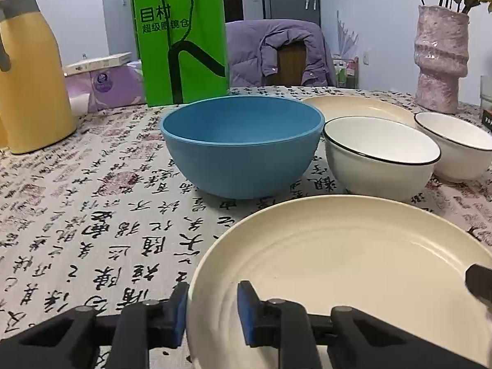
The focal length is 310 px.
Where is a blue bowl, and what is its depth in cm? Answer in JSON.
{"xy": [238, 147], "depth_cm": 20.8}
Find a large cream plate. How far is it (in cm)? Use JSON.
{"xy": [394, 261], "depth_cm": 18.1}
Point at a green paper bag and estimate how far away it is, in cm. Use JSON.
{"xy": [181, 21], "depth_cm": 51.0}
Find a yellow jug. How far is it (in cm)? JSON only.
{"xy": [23, 56], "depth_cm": 38.3}
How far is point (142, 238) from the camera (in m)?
0.25
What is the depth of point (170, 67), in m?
0.56
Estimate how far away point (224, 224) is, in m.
0.25
